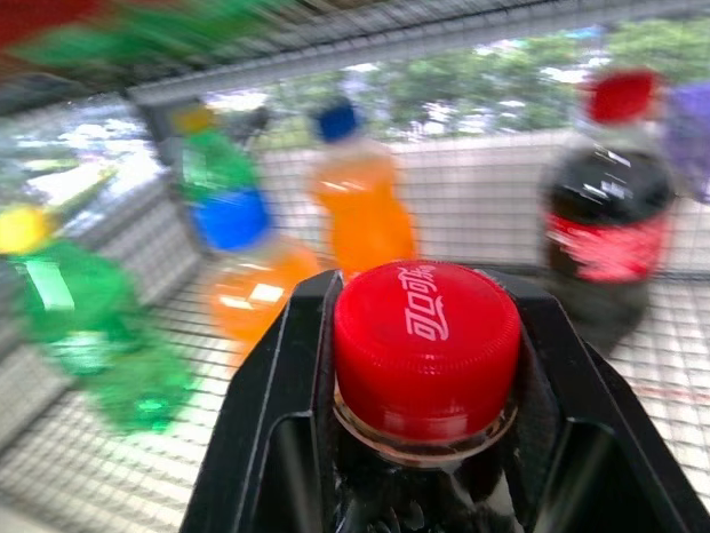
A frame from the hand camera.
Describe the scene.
A black gripper holds a bottle of dark drink with a red cap above a wire mesh surface. Several other plastic bottles, some green, some with orange drink and one with dark drink, stand or lean around it. Greenery is visible beyond the mesh, and the background is blurry.

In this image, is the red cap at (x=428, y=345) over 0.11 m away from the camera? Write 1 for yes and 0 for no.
0

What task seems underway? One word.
Grasping

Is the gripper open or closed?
The gripper is closed around a bottle.

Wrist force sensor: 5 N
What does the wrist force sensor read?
5 N

